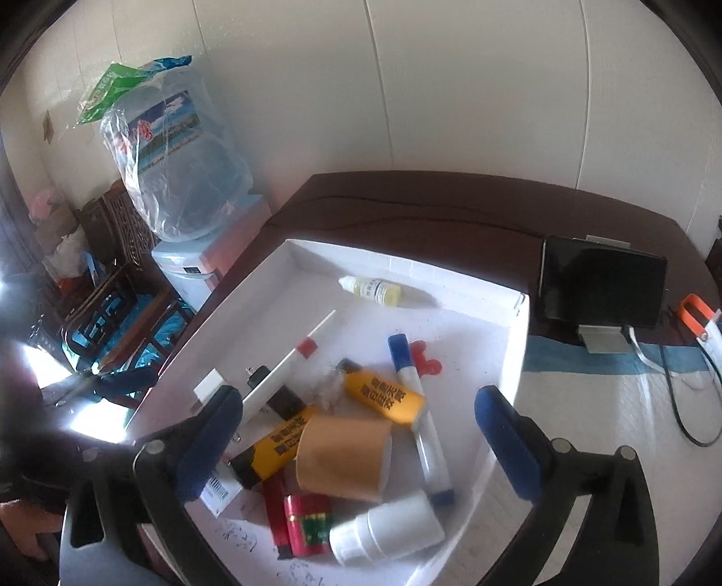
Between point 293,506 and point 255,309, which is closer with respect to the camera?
point 293,506

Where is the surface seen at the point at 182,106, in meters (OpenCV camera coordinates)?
(-0.311, -0.346, 0.317)

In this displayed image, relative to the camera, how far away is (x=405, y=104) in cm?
37.0

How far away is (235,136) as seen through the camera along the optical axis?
1.608 ft

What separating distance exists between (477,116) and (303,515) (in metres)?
0.53

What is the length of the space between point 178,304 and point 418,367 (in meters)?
0.73

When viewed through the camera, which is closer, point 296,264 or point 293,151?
point 296,264

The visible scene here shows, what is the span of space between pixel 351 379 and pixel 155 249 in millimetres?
634

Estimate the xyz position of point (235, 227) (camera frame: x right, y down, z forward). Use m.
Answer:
(-0.245, -0.150, 0.497)

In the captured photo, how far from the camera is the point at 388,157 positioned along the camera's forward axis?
45.9 cm

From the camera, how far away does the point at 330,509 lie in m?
0.12

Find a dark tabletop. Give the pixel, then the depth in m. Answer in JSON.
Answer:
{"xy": [406, 203], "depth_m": 0.354}

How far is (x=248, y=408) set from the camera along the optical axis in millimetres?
161

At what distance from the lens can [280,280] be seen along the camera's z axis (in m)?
0.27

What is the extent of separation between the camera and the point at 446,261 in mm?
266

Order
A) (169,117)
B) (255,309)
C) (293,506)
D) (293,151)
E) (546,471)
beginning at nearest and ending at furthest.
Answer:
(546,471)
(293,506)
(255,309)
(169,117)
(293,151)

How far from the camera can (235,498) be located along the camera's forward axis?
0.401 feet

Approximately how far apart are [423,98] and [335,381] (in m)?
0.44
